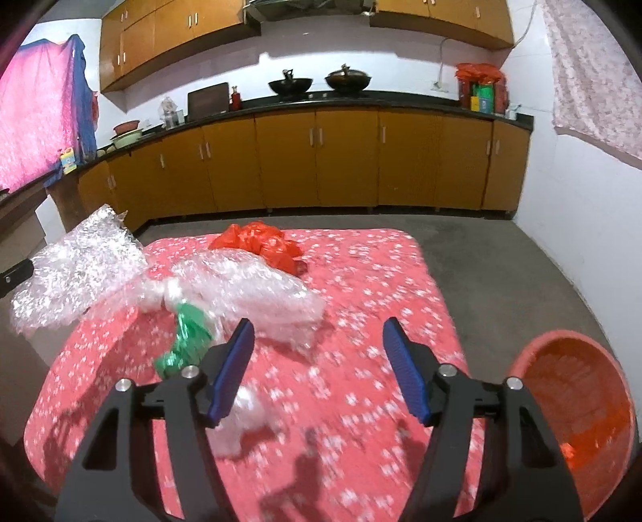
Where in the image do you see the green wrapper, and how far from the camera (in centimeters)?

186,341, 18.9 cm

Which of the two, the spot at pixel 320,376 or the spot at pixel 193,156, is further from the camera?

the spot at pixel 193,156

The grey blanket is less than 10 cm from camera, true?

This image doesn't seem to have a grey blanket in it.

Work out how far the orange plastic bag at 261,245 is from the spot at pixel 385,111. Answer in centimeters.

133.3 cm

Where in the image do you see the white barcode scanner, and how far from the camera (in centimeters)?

This photo doesn't show any white barcode scanner.

